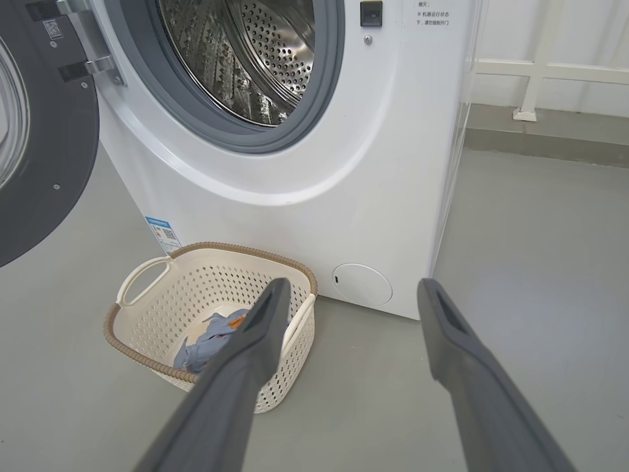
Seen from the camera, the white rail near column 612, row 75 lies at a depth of 0.768 m.
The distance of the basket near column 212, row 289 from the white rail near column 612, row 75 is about 1.114 m.
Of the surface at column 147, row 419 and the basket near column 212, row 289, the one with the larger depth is the basket near column 212, row 289.
